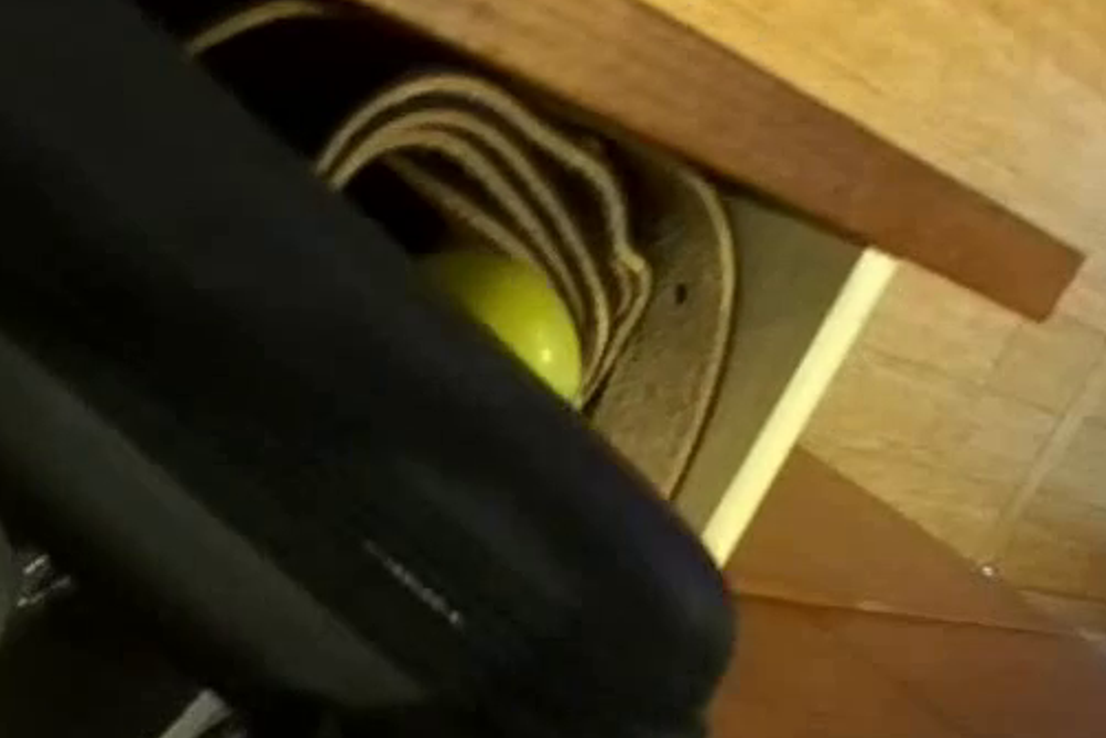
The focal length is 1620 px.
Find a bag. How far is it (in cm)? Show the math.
Position in the image: (201, 333)
Edges: (41, 546), (342, 201)
Apparent span = √((342 - 41)² + (546 - 201)²) = 458 px
True span ≈ 4.1 cm
Distance = focal length · true span / apparent span = 1620 · 4.1 / 458 = 14.5 cm
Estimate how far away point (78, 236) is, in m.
0.136
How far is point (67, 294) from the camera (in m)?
0.138
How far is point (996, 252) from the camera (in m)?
0.281
